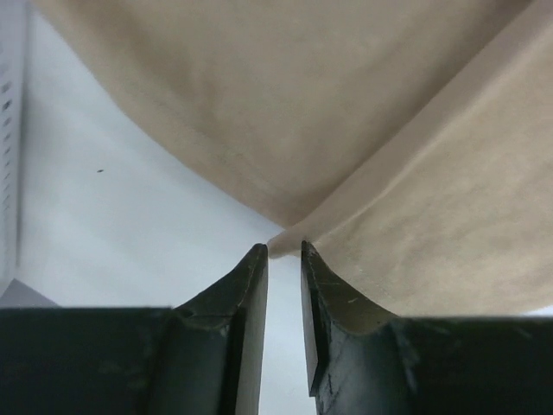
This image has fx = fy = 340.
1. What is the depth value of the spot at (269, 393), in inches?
12.4in.
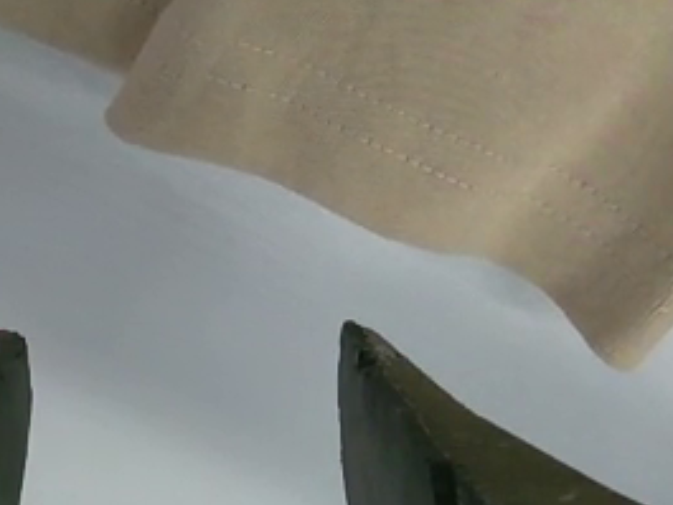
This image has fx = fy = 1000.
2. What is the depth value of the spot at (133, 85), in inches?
6.1in.
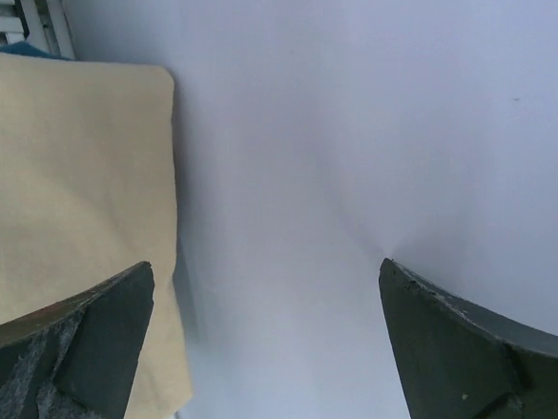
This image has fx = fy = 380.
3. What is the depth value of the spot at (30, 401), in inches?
2.7in.
